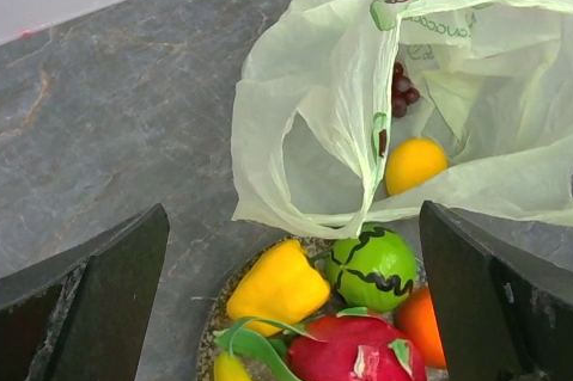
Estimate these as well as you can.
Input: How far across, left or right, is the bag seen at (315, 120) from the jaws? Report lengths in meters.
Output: About 0.016 meters to the right, I think.
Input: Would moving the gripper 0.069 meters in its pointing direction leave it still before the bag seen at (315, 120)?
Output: yes
